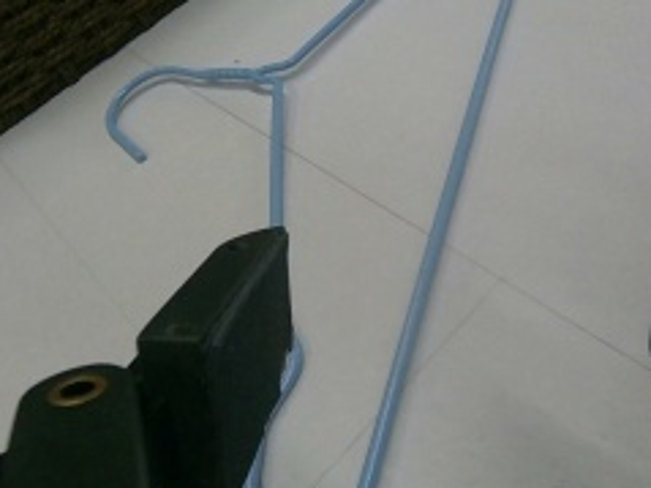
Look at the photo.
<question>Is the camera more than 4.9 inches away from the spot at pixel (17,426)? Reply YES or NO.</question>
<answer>NO</answer>
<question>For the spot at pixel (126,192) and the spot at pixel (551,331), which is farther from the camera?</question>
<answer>I think the spot at pixel (126,192).</answer>
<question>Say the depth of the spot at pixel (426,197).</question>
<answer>Roughly 8.3 inches.</answer>
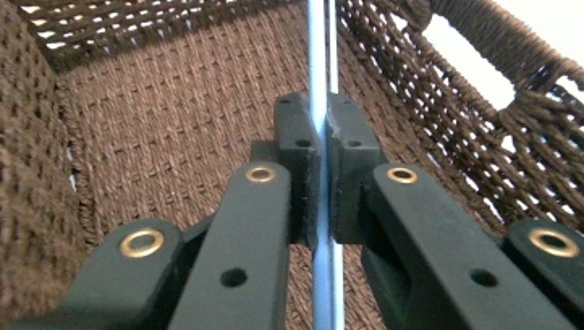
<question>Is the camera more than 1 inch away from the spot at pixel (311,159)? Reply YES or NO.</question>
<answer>YES</answer>
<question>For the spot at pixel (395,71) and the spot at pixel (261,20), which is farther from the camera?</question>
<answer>I think the spot at pixel (261,20).</answer>
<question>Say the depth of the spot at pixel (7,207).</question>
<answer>Roughly 4.9 inches.</answer>
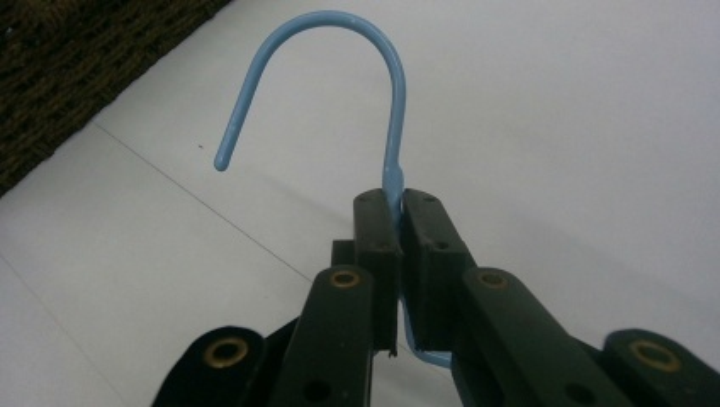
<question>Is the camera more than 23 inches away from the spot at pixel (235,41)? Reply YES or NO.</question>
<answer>NO</answer>
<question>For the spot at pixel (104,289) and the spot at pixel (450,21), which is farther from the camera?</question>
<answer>I think the spot at pixel (450,21).</answer>
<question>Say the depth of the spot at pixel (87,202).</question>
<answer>Roughly 8.7 inches.</answer>
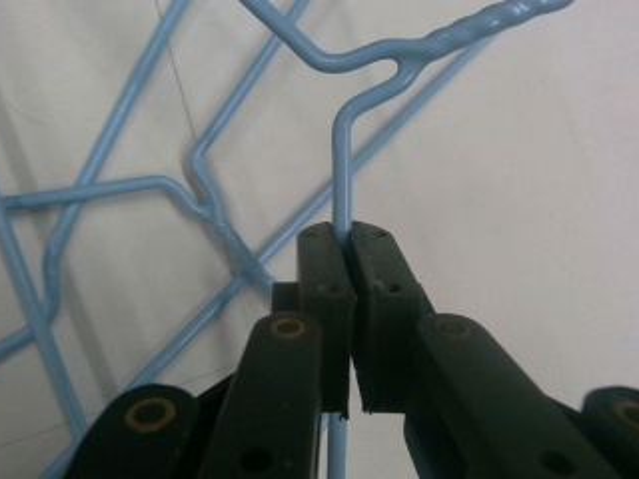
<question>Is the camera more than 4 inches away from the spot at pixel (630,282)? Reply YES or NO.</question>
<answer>YES</answer>
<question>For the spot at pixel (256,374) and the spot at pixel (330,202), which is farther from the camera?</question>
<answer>I think the spot at pixel (330,202).</answer>
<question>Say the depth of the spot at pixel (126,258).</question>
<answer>Roughly 5.6 inches.</answer>
